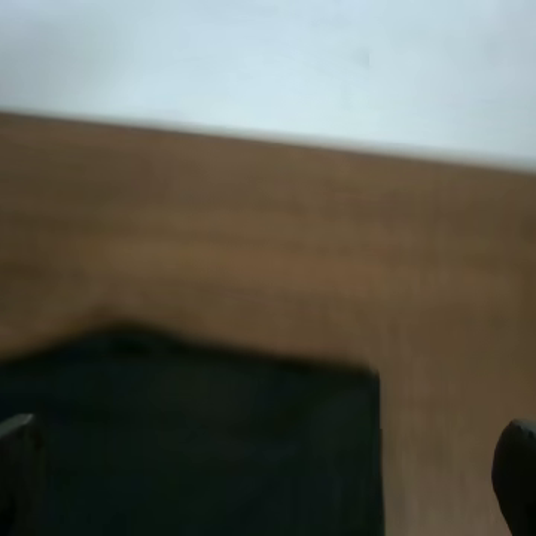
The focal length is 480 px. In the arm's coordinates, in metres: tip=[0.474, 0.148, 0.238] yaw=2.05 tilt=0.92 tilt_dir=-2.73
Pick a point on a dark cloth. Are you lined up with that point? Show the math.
Dark cloth: pixel (212, 439)
Spot straight below the gripper: (239, 499)
Error right in the image ~ -0.020 m
Error up in the image ~ 0.036 m
Image right, in the arm's axes = (cos(yaw), sin(yaw)) = (cos(2.05), sin(2.05)) = (-0.461, 0.887)
Image up, in the arm's axes = (-sin(yaw), cos(yaw)) = (-0.887, -0.461)
Move = error right * image right + error up * image up = -0.020 * (-0.461, 0.887) + 0.036 * (-0.887, -0.461) = (-0.023, -0.034) m
Target = tip + move = (0.474, 0.148) + (-0.023, -0.034) = (0.451, 0.114) m
Distance to move = sqrt((-0.023)**2 + (-0.034)**2) = 0.041 m
Lined up (within 0.02 m)? 0.041 >= 0.02, so no
